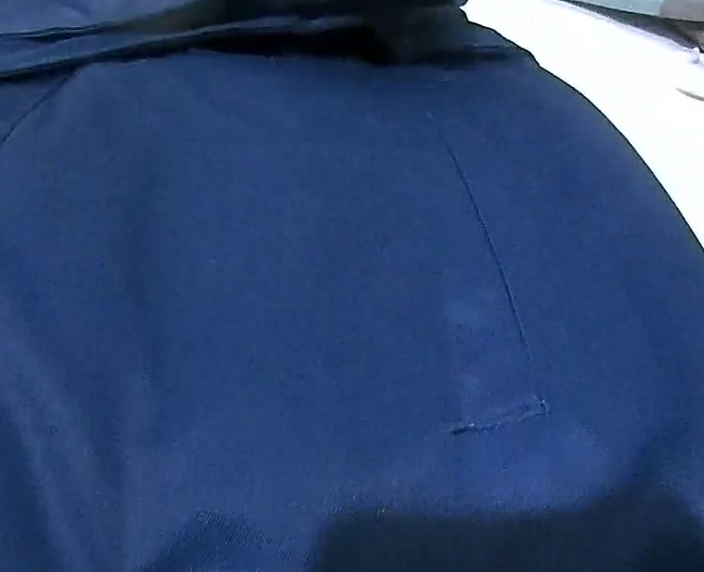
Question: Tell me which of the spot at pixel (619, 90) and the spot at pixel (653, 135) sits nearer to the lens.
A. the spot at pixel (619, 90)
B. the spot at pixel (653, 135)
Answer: B

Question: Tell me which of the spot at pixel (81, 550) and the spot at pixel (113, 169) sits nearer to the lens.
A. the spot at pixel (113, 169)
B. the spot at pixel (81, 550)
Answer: B

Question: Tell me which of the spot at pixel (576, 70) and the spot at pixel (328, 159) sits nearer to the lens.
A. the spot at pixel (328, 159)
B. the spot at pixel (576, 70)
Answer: A

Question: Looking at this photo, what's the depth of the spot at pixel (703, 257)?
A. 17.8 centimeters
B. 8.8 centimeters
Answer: A

